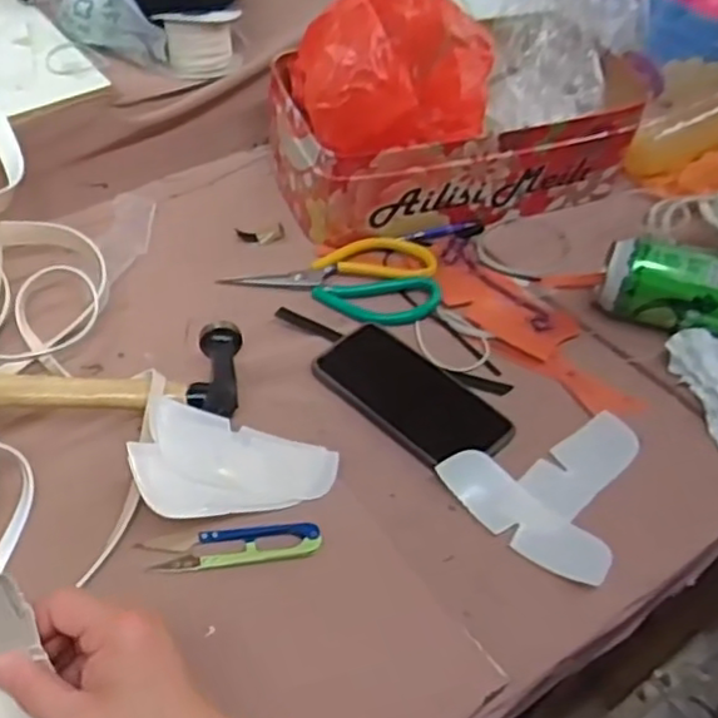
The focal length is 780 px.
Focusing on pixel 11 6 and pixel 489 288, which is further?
pixel 11 6

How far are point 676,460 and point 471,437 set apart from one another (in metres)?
0.148

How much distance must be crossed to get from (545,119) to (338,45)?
0.768 ft

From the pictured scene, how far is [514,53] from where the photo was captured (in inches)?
31.97

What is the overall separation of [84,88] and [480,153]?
368 millimetres

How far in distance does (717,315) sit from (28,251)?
0.576 meters

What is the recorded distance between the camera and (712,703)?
3.772 ft

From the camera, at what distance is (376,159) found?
2.284ft

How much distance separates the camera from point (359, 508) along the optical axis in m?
0.537

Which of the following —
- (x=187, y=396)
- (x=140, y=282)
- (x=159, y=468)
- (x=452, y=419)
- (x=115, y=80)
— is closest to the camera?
(x=159, y=468)

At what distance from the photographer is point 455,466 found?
58.0 centimetres

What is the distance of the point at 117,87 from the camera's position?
76.1cm

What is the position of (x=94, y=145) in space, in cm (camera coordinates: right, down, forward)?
(-25.5, -20.3, 74.9)

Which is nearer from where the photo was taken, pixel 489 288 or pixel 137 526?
pixel 137 526

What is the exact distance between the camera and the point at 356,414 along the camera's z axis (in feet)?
2.002

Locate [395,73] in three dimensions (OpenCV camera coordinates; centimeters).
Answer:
(2.5, -23.0, 68.6)

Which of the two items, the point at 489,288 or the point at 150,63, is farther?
the point at 150,63

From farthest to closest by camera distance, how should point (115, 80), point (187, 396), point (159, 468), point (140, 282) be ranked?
point (115, 80) → point (140, 282) → point (187, 396) → point (159, 468)

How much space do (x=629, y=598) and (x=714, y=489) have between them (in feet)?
0.413

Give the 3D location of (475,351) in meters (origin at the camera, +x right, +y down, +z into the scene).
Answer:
(0.093, -0.003, 0.680)

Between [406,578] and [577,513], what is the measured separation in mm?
142

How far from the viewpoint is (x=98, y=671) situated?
12.72 inches

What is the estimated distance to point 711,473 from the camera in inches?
24.36
